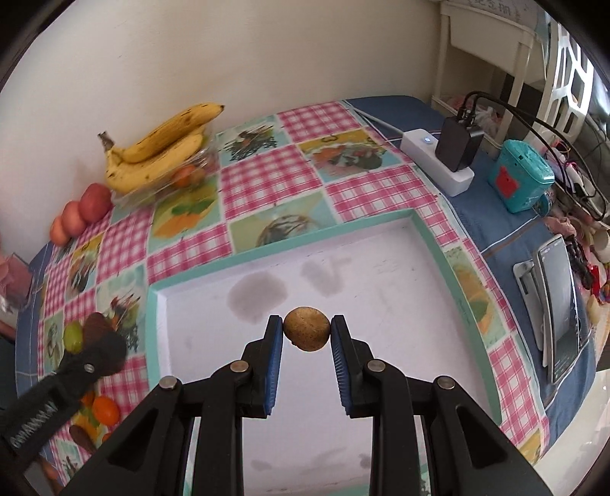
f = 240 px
Q1. Say which is nearer to the lens: the plug seen at (x=450, y=157) or the small brown kiwi seen at (x=307, y=334). Answer in a sentence.
A1. Of the plug seen at (x=450, y=157) and the small brown kiwi seen at (x=307, y=334), the one in front from the camera's view is the small brown kiwi.

Q2. From where the camera sits, does pixel (x=204, y=182) lie nearer than pixel (x=274, y=222)? (yes/no)
A2. No

Q3. Camera-to-pixel (x=428, y=134) range? Report lengths in centimeters. Answer in a sentence.
A3. From where the picture was taken, pixel (x=428, y=134) is about 27.8 cm away.

Q4. Next, the distance between the plug seen at (x=450, y=157) and pixel (x=393, y=364). Report lengths in centimeters. Answer in a sentence.
A4. Taking depth into account, the plug seen at (x=450, y=157) and pixel (x=393, y=364) are 24.8 cm apart.

Q5. how far away is pixel (x=217, y=301) from the camera in this shot
Report lengths in centimeters. Answer in a sentence.
A5. The photo places pixel (x=217, y=301) at a depth of 22.4 cm.

Q6. What's the as-the-crow-flies distance from the small brown kiwi seen at (x=307, y=334) to pixel (x=280, y=386)? Report lengths in centimeters. Answer in a sentence.
A6. The direct distance between the small brown kiwi seen at (x=307, y=334) and pixel (x=280, y=386) works out to 10.1 cm.

Q7. Does pixel (x=293, y=375) fall at a range of less than 30 cm from the camera? (yes/no)
A7. Yes

Q8. Can you estimate how far pixel (x=293, y=375) is from pixel (x=217, y=301)? Report lengths in centimeters. Answer in a sentence.
A8. As the crow flies, pixel (x=217, y=301) to pixel (x=293, y=375) is 10.5 cm.

